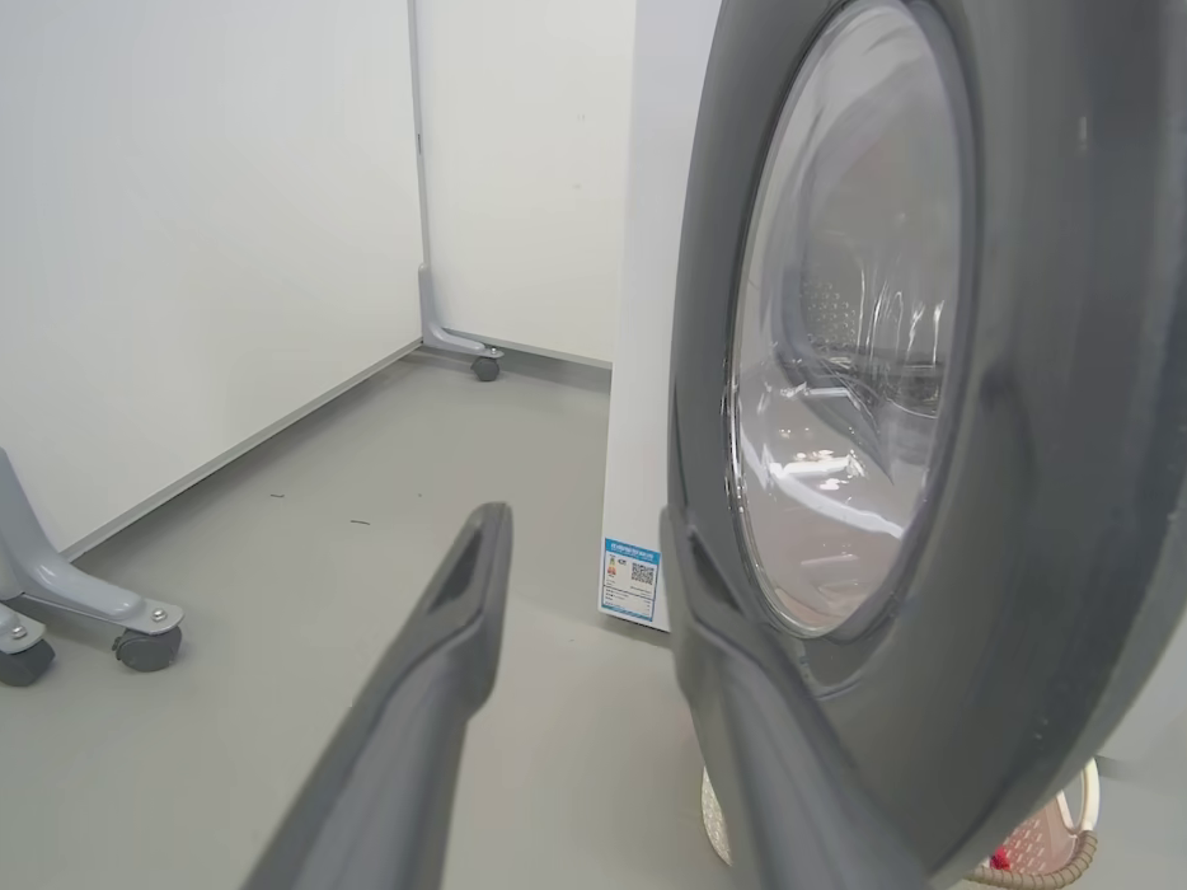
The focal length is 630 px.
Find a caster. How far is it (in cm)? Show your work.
Position in the image: (146, 652)
Endpoints: (115, 652), (178, 648)
Size in pixels = sqrt((178 - 115)**2 + (652 - 648)**2) = 63 px
Actual size ~ 5.4 cm
Distance = focal length * actual size / size in pixels = 630 * 5.4 / 63 = 54.0 cm
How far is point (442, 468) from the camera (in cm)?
90.3
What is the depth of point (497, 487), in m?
0.877
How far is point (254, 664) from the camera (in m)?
0.570
